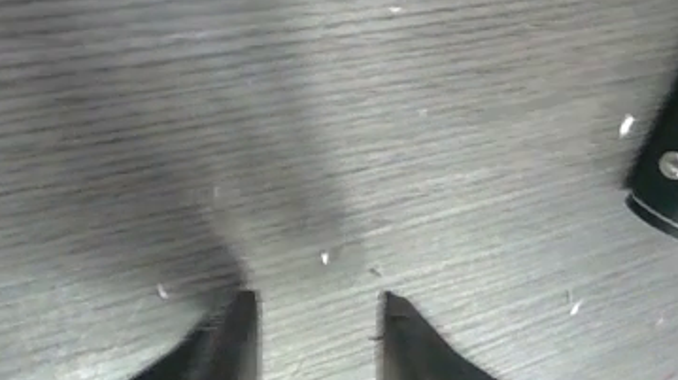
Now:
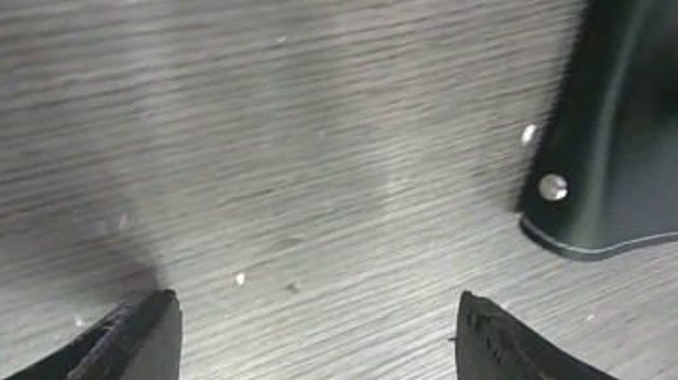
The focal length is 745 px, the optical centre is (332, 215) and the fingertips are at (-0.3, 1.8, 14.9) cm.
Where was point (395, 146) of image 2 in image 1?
[493, 130]
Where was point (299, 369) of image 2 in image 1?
[371, 355]
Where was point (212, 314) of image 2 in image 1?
[293, 293]
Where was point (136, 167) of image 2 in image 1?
[235, 135]
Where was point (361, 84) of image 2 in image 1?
[469, 62]
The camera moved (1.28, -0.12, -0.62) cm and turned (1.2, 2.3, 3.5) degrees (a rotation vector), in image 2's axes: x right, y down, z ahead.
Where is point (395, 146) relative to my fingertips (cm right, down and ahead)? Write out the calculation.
Same point in image 1: (493, 130)
Lens distortion: small
With the camera's turn undone = (493, 130) rotated by (-1.2, -2.3, -3.5) degrees = (457, 138)
Parallax in x = 457 - 395 = 62 px
Pixels from centre = 457 - 332 = 125 px
Depth = (focal length · move right - pixels from centre · move ahead) / parallax = (745 · 1.28 - 125 · (-0.62)) / 62 = (953.6 - (-77.5)) / 62 = 1031.1 / 62 = 16.6 cm
Right of the camera = (x - centre x) · depth / focal length = (395 - 332) · 16.6 / 745 = 1.4 cm
Down from the camera = (y - centre y) · depth / focal length = (146 - 215) · 16.6 / 745 = -1.5 cm
From the fingertips = (right, down, depth) - fingertips = (1.4, -1.5, 16.6) - (-0.3, 1.8, 14.9) = (1.7, -3.3, 1.7) cm
Would closing now pinch that exact spot? no
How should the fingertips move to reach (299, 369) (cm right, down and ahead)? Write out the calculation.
Same point in image 1: (371, 355)
Lens distortion: small
With the camera's turn undone = (371, 355) rotated by (-1.2, -2.3, -3.5) degrees = (350, 369)
Parallax in x = 350 - 299 = 51 px
Pixels from centre = 350 - 332 = 18 px
Depth = (focal length · move right - pixels from centre · move ahead) / parallax = (745 · 1.28 - 18 · (-0.62)) / 51 = (953.6 - (-11.16)) / 51 = 964.76 / 51 = 18.9 cm
Right of the camera = (x - centre x) · depth / focal length = (299 - 332) · 18.9 / 745 = -0.8 cm
Down from the camera = (y - centre y) · depth / focal length = (369 - 215) · 18.9 / 745 = 3.9 cm
From the fingertips = (right, down, depth) - fingertips = (-0.8, 3.9, 18.9) - (-0.3, 1.8, 14.9) = (-0.5, 2.1, 4.0) cm
Would closing now pinch that exact spot? no
